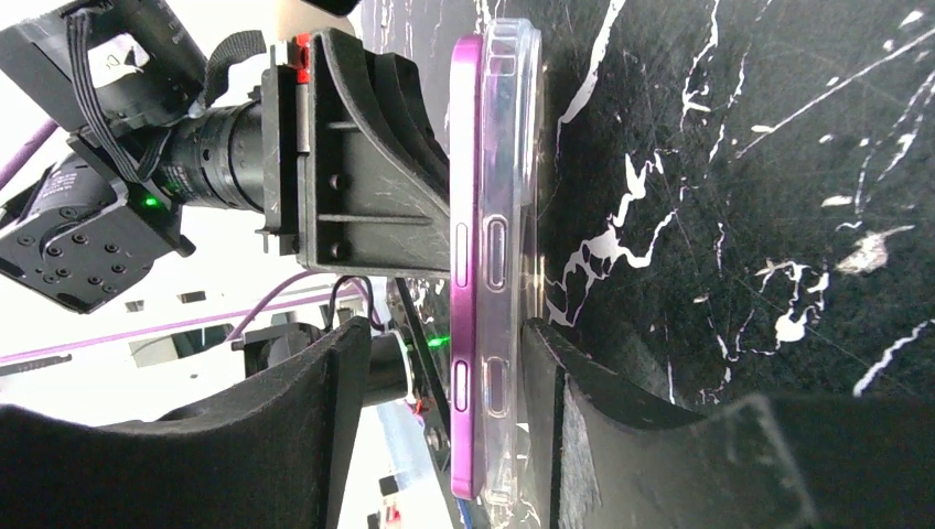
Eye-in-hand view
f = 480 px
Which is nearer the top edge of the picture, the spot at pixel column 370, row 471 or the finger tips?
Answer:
the finger tips
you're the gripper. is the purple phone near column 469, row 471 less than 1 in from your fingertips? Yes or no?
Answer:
no
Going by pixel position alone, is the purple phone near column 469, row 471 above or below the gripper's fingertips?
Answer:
below
